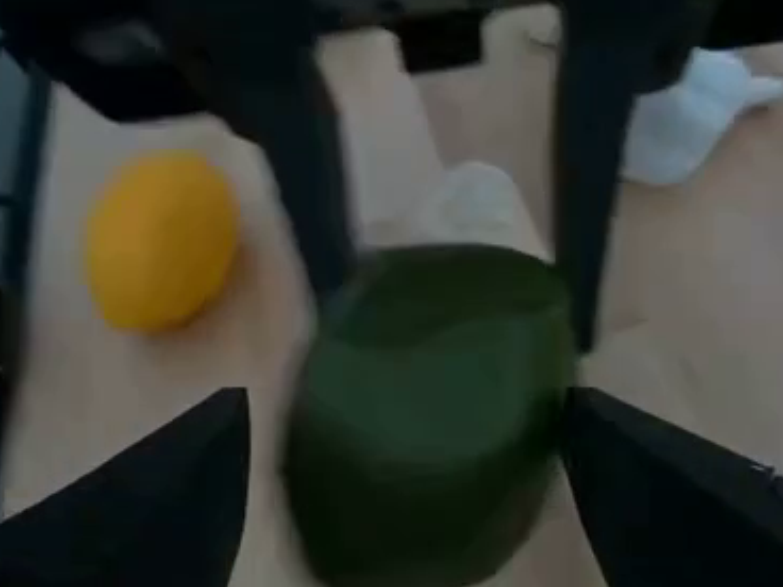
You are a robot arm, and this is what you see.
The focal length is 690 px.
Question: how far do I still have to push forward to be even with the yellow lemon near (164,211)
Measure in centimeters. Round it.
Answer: 16cm or so.

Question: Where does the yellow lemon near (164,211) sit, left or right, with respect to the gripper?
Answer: Pretty sure it's left.

